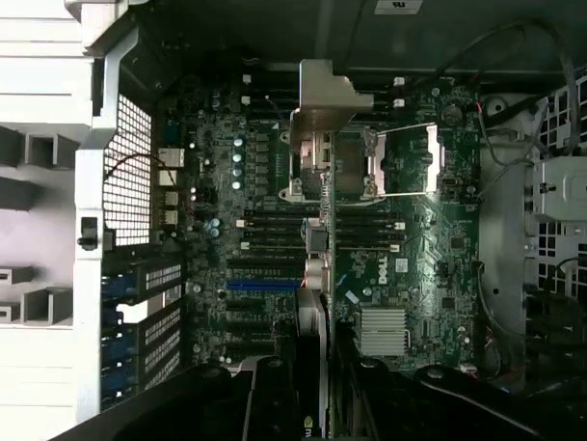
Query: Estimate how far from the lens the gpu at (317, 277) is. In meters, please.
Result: 0.154 m
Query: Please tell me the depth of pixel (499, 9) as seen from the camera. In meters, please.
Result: 0.259 m
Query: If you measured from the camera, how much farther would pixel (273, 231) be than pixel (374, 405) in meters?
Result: 0.277 m
